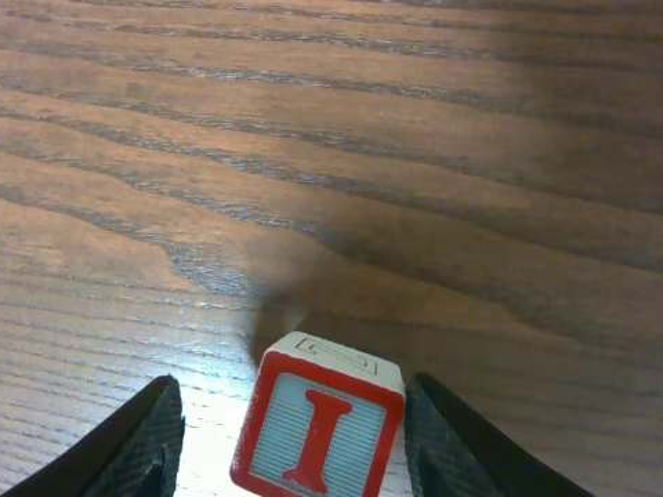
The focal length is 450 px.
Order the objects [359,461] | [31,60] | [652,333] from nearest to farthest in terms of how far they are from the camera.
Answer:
[359,461]
[652,333]
[31,60]

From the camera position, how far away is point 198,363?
0.124 metres

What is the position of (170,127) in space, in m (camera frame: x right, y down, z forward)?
(-0.048, -0.036, 0.129)

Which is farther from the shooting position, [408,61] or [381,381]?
[408,61]

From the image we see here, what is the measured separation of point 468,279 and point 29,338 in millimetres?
130

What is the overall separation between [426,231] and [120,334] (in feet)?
0.301

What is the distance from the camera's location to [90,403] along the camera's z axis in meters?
0.126

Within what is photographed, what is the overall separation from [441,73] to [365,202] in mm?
40

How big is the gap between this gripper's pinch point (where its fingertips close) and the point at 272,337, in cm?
3.0

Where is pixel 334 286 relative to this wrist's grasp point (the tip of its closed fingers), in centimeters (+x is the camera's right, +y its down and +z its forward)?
(1.0, -2.4, 2.7)

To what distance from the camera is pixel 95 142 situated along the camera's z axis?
0.131 metres

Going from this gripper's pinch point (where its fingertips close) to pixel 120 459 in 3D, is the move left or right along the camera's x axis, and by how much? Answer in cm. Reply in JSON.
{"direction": "left", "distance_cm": 2.0}

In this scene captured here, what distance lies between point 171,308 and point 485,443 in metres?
0.091

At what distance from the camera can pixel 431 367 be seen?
118mm

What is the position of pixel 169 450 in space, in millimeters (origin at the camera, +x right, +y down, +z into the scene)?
(-31, 39, 84)

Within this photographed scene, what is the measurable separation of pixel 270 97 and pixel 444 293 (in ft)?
0.237

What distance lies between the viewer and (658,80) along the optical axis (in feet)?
0.387

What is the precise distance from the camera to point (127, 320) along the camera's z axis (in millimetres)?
127

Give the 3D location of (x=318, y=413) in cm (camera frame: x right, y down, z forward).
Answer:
(-0.3, 3.3, 9.0)

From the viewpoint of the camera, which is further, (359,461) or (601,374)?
(601,374)

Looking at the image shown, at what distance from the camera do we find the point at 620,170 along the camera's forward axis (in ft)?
0.384

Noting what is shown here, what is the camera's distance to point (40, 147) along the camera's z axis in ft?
0.437

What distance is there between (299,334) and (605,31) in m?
0.110

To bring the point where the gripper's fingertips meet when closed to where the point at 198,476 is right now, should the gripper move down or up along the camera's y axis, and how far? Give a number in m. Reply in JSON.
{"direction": "down", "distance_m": 0.030}

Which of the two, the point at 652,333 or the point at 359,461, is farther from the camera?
the point at 652,333

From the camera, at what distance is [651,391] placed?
0.114 meters

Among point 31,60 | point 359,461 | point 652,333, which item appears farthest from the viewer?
point 31,60
